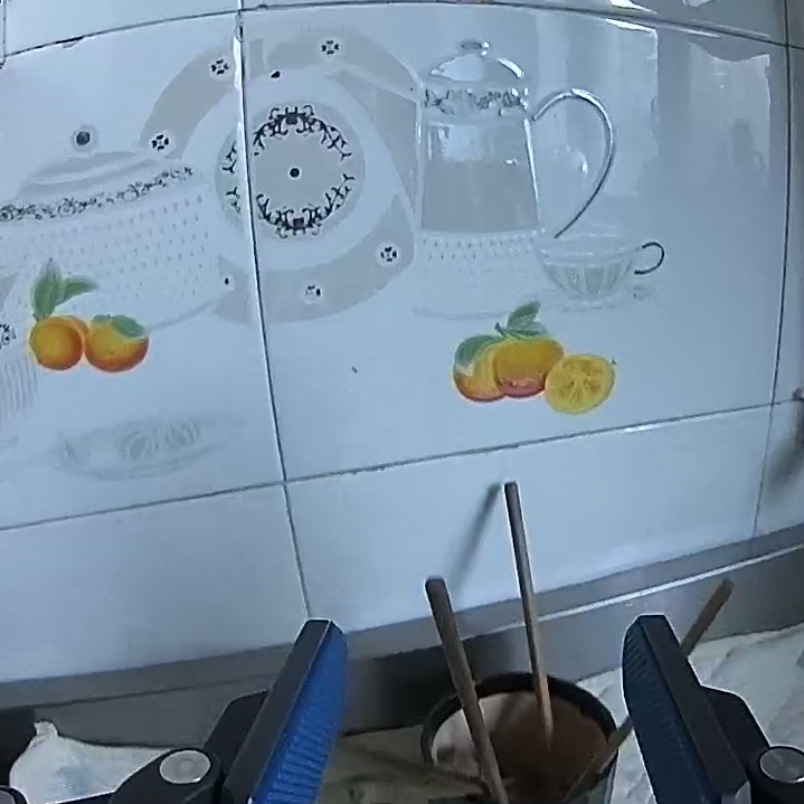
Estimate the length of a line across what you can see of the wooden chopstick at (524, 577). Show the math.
Physical size ≈ 15.9 cm
Edges: (510, 481), (549, 747)
Size in the image = √((549 − 510)² + (747 − 481)²) = 269 px
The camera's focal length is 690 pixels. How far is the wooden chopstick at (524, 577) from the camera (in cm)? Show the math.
Distance = focal length × physical size ÷ size in the image = 690 × 15.9 ÷ 269 = 40.8 cm
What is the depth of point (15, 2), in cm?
22.1
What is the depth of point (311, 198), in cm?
31.3
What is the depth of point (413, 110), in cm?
31.2
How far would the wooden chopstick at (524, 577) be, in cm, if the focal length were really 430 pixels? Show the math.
Distance = focal length × physical size ÷ size in the image = 430 × 15.9 ÷ 269 = 25.4 cm
